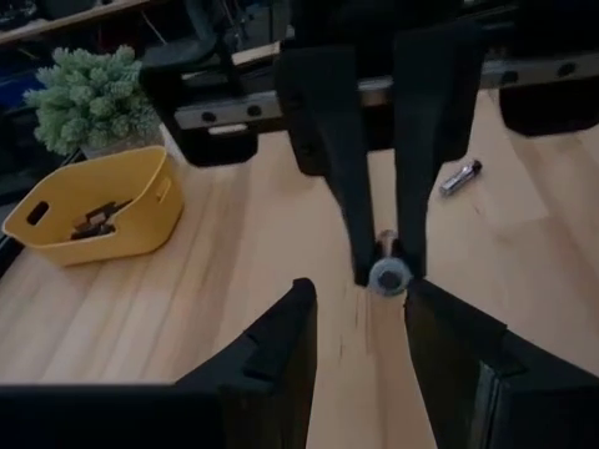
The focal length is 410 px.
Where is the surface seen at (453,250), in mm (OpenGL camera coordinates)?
(109, -18, -281)

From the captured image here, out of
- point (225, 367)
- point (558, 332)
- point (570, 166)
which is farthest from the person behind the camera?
point (570, 166)

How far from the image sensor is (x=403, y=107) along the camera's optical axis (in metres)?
0.130

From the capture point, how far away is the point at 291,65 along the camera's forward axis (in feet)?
0.446

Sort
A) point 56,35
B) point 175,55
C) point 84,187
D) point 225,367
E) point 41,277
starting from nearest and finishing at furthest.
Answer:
point 225,367, point 175,55, point 41,277, point 84,187, point 56,35

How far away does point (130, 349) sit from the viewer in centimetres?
30.6

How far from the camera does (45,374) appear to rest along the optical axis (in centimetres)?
31.3

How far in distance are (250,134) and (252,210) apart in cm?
19.6

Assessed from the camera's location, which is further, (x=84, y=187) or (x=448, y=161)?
(x=84, y=187)

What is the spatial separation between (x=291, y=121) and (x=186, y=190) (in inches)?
12.68

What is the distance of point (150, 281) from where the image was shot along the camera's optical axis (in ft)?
1.171

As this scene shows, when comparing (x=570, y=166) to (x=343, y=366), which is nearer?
(x=343, y=366)

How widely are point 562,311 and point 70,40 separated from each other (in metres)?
3.496

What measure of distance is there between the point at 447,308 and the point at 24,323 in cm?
40.2

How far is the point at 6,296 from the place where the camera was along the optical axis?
40.6cm

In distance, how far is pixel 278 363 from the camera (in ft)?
0.207

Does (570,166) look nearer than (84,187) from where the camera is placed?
Yes

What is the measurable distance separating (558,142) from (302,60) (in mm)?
293

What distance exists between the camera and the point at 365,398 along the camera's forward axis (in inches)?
8.88

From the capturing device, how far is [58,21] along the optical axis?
243.9cm

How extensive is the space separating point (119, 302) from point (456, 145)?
305 millimetres

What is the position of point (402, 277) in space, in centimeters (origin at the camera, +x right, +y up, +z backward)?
(2.9, -1.5, -11.3)

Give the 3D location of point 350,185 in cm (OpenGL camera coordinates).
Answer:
(1.6, 1.2, -12.3)
